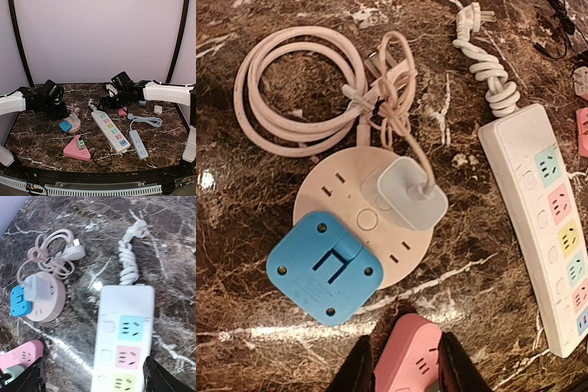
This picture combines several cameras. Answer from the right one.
Query: What's the image-vertical offset of the triangular socket at (409, 359) from the gripper's line in the wrist camera? Reply in plain English.
Result: You need 0.104 m down.
Query: What's the image-vertical offset of the white adapter at (407, 196) from the gripper's line in the wrist camera? Reply in plain English.
Result: You need 0.025 m up.
Query: Report fingertip-to-blue plug at (324, 268) range. Reply in plain English.
Result: 0.084 m.
Query: Is the triangular socket at (409, 359) still farther away than 0.1 m along the line the tool tip is pointing? (Y/N)
Result: N
Query: Compute the distance along the gripper's forward axis from the finger tips to the white adapter at (407, 196). Reply in plain English.
Result: That'd be 0.076 m.
Query: How far apart sideways are the gripper tips and the triangular socket at (409, 359), and in what direction? Reply in plain English.
Result: 0.004 m right or so.
